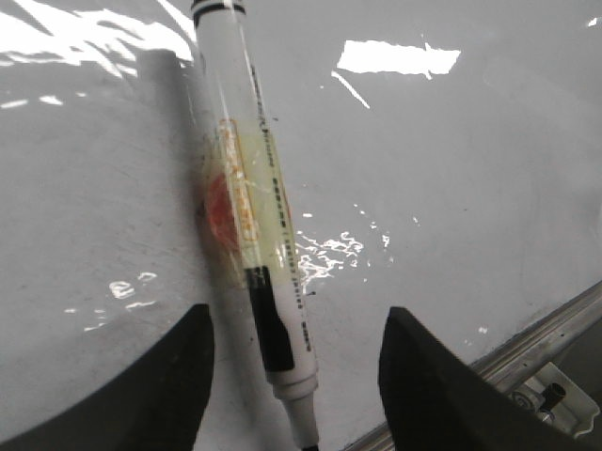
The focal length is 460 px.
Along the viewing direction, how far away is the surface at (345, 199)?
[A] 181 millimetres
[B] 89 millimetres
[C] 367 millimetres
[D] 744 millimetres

[A] 181 millimetres

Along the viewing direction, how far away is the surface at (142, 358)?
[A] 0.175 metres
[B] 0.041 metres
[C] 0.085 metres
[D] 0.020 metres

[C] 0.085 metres

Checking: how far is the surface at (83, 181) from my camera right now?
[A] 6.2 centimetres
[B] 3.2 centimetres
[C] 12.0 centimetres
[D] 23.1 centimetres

[C] 12.0 centimetres

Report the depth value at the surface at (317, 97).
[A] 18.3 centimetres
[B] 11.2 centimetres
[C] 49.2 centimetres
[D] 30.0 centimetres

[A] 18.3 centimetres

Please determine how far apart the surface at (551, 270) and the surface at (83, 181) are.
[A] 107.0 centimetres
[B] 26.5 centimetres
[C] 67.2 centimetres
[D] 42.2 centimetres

[B] 26.5 centimetres

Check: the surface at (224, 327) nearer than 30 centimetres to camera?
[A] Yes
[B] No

[A] Yes

